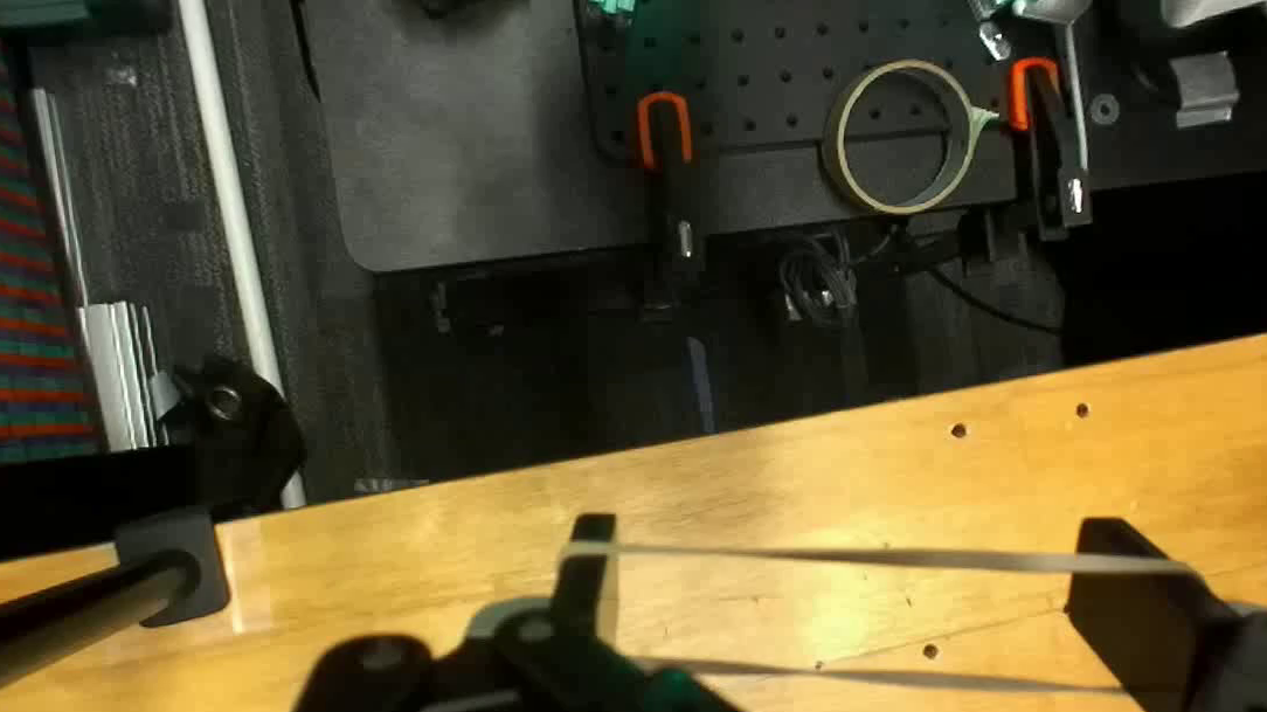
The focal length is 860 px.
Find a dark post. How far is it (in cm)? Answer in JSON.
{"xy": [174, 566], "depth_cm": 43.0}
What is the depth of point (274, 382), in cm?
130.1
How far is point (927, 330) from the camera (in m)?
1.439
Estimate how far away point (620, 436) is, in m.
1.382
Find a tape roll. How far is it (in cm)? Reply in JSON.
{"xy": [835, 144], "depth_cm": 53.5}
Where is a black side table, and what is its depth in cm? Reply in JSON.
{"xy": [436, 175], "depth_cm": 52.2}
